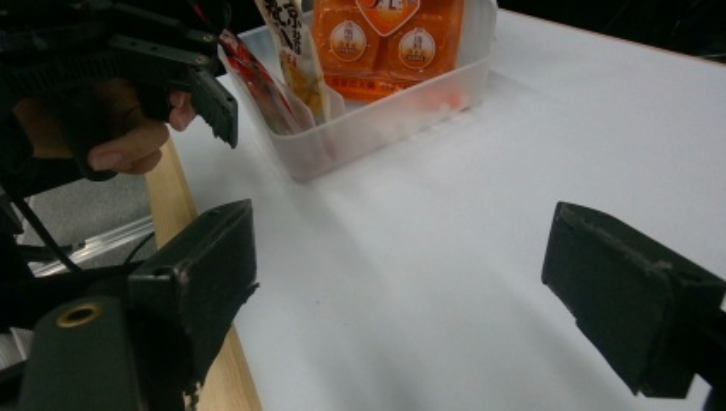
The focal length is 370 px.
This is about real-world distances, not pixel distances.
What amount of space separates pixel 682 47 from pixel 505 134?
1804mm

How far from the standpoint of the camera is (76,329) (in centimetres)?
5.1

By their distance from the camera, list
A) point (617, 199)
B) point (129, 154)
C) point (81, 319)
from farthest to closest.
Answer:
point (617, 199) → point (129, 154) → point (81, 319)

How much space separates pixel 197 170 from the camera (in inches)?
14.24

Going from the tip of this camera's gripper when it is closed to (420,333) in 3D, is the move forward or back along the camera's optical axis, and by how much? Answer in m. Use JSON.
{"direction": "forward", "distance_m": 0.097}

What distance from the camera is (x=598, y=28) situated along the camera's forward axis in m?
1.34

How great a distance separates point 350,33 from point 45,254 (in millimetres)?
1372

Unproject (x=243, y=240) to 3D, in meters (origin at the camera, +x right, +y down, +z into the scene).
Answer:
(-0.025, 0.008, 0.080)

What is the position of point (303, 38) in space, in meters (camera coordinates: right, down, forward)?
(-0.042, -0.121, 0.270)

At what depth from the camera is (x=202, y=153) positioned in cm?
38.3

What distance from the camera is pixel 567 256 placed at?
3.17 inches

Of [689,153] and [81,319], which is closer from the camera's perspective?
[81,319]

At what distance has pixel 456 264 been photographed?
0.24 m

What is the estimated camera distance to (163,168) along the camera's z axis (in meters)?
0.40

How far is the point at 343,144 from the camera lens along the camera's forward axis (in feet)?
1.02

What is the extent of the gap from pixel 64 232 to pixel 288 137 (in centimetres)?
150.8

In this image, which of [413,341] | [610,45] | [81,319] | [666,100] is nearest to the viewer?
[81,319]

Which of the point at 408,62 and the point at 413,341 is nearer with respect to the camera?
the point at 413,341

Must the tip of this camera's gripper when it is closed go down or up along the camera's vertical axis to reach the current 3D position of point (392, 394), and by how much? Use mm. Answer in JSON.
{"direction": "down", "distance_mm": 89}

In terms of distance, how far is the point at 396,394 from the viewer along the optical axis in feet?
0.61

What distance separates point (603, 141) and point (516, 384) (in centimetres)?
22.7

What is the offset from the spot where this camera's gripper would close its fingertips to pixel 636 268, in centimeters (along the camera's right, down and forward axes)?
(3.8, 0.4, -4.9)

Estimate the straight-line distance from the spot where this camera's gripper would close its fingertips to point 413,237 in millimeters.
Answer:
152

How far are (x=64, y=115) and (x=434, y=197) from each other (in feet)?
0.79

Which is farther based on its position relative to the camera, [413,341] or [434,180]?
[434,180]

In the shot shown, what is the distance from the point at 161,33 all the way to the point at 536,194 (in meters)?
0.26

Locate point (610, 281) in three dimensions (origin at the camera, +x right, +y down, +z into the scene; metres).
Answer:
(0.046, 0.014, 0.069)
